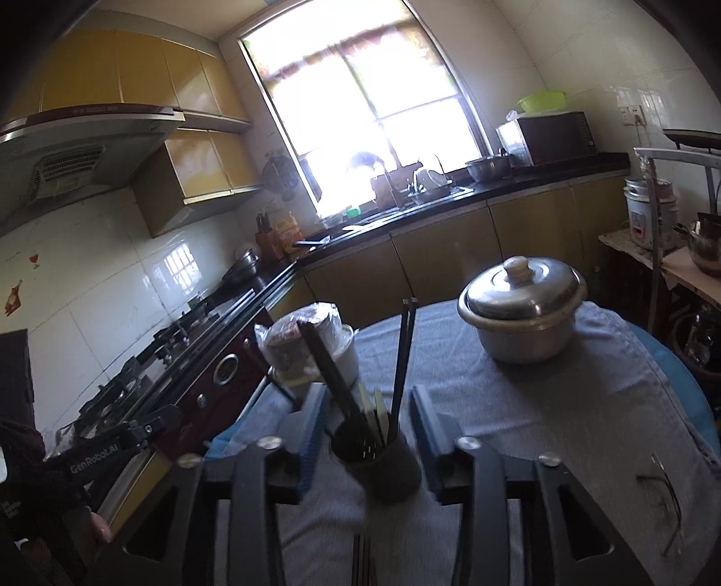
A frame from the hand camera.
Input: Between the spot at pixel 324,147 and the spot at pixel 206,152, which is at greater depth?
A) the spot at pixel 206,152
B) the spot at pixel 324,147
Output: B)
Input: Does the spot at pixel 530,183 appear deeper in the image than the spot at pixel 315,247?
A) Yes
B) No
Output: B)
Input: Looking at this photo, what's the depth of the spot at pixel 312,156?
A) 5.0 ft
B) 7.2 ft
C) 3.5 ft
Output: A)
